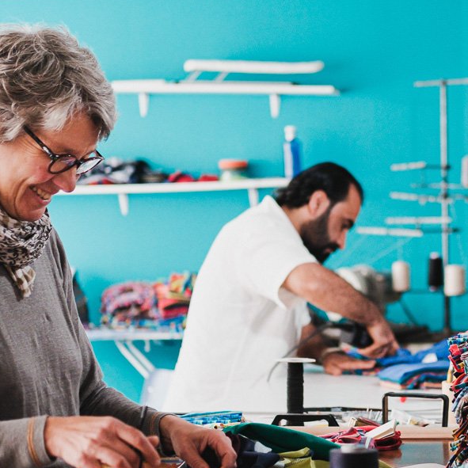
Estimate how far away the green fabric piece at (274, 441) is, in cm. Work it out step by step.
Edges: (223, 428), (330, 450)
Physical span ≈ 21.8 cm
Apparent span = √((330 − 223)² + (450 − 428)²) = 109 px
Focal length ≈ 1070 px
Distance = focal length × physical span / apparent span = 1070 × 21.8 / 109 = 214.0 cm
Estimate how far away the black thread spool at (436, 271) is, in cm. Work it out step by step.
Edges: (435, 252), (435, 291)
Physical span ≈ 21.9 cm
Apparent span = 291 − 252 = 39 px
Distance = focal length × physical span / apparent span = 1070 × 21.9 / 39 = 600.8 cm
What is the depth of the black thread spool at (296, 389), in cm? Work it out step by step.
Edges: (295, 358), (295, 414)
Physical span ≈ 18.2 cm
Apparent span = 414 − 358 = 56 px
Distance = focal length × physical span / apparent span = 1070 × 18.2 / 56 = 347.8 cm
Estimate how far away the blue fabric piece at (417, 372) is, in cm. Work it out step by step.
Edges: (377, 377), (447, 372)
Physical span ≈ 27.3 cm
Apparent span = √((447 − 377)² + (377 − 372)²) = 70 px
Distance = focal length × physical span / apparent span = 1070 × 27.3 / 70 = 417.3 cm
